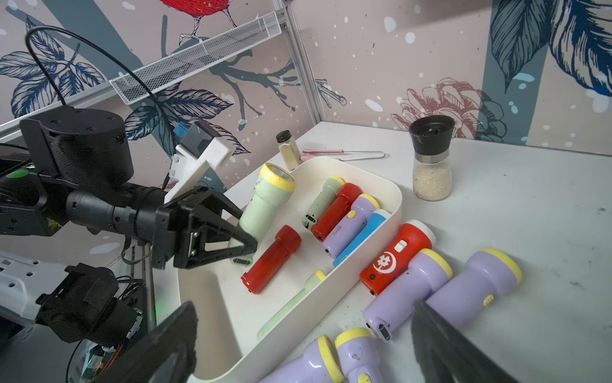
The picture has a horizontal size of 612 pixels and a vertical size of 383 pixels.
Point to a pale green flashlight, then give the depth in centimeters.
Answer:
[266, 199], 24.6 centimeters

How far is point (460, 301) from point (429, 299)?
3.0 centimetres

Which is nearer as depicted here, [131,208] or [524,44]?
[131,208]

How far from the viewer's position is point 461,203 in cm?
36.6

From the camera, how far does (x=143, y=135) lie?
1.957 feet

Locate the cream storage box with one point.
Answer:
(281, 329)

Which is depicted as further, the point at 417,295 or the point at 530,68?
the point at 530,68

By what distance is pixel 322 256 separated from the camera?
387mm

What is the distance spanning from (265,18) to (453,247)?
71.7 centimetres

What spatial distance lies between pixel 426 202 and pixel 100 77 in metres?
0.77

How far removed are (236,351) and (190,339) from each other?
284 mm

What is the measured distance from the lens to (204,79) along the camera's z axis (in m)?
0.65

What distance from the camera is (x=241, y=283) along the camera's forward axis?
1.329ft

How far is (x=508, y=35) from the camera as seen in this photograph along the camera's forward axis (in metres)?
0.38

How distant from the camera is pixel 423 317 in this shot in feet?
0.28

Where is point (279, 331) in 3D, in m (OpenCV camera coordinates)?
(-0.030, 0.161, 0.260)

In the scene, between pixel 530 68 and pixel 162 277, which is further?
pixel 162 277

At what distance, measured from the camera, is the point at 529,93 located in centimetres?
39.7

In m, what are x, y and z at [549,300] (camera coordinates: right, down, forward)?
(0.272, 0.116, 0.238)
